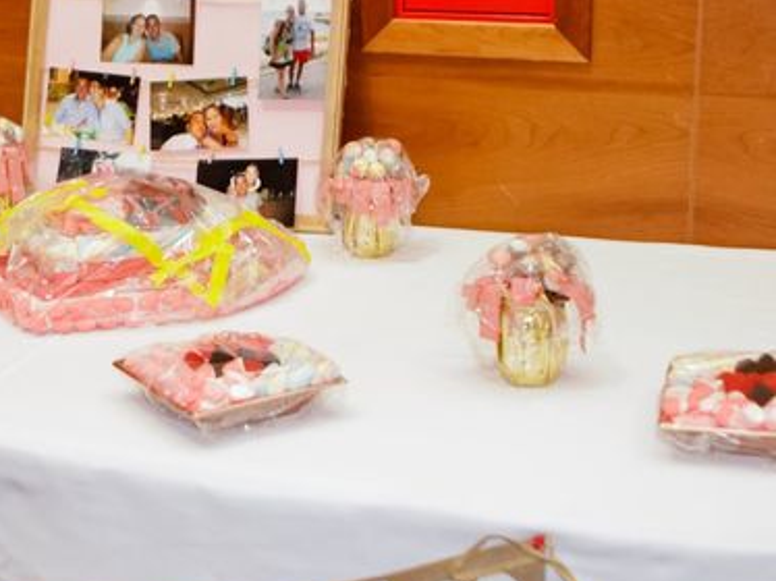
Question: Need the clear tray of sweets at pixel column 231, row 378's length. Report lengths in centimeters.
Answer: 27.8 cm or so.

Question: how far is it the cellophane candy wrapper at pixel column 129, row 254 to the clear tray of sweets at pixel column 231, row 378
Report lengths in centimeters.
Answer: Estimated: 45.3 cm.

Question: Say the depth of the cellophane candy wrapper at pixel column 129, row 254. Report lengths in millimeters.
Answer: That's 3465 mm.

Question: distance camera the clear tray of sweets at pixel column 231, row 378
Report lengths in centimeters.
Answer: It's about 305.9 cm away.

